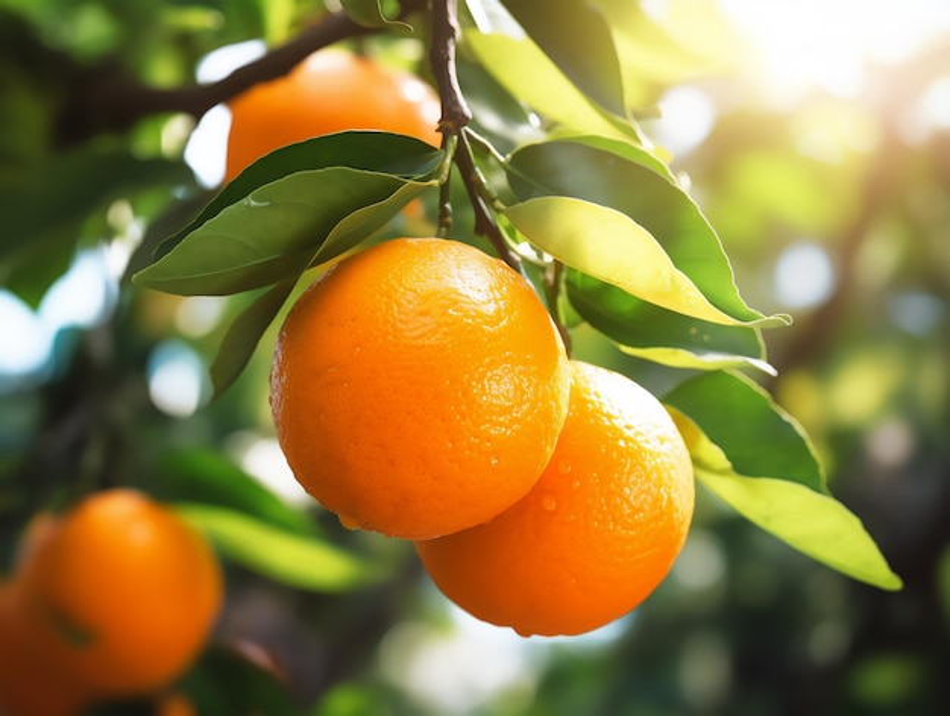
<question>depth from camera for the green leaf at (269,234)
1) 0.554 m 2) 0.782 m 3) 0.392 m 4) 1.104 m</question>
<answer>3) 0.392 m</answer>
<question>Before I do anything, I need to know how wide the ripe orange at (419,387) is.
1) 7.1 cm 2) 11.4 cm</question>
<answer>1) 7.1 cm</answer>
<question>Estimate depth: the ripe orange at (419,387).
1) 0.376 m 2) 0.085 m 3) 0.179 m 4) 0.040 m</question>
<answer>1) 0.376 m</answer>
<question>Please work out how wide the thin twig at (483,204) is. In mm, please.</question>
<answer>4 mm.</answer>
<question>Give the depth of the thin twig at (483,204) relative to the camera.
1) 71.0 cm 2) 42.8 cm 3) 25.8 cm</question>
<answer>2) 42.8 cm</answer>
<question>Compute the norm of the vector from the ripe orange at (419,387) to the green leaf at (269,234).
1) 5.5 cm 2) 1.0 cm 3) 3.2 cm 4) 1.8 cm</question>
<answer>1) 5.5 cm</answer>
